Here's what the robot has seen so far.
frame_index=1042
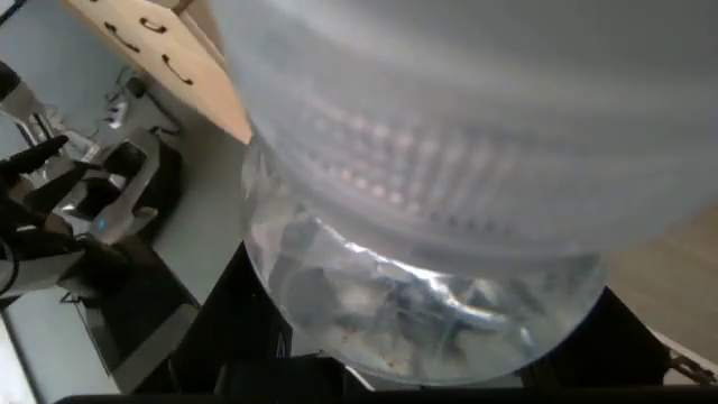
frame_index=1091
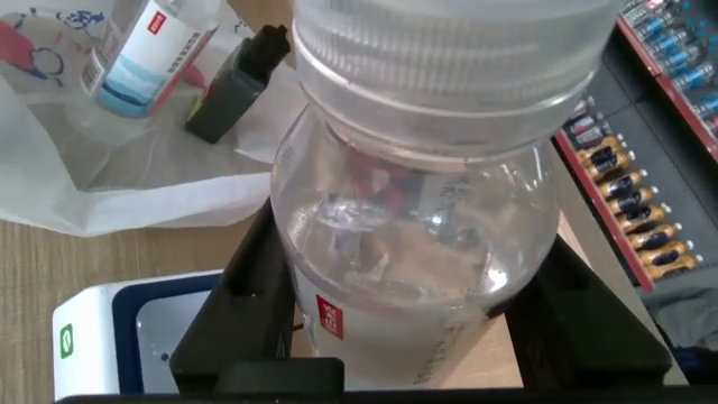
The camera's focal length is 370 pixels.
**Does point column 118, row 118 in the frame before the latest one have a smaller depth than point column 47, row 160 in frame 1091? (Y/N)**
N

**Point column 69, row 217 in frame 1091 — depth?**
around 0.24 meters

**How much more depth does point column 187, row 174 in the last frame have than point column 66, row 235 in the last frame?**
around 0.09 meters

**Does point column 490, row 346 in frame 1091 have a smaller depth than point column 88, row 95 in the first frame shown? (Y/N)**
Y

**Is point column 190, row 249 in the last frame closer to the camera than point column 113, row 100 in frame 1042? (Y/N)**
Y

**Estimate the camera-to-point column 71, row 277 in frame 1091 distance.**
around 0.25 meters

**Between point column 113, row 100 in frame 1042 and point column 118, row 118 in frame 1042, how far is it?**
around 0.17 meters

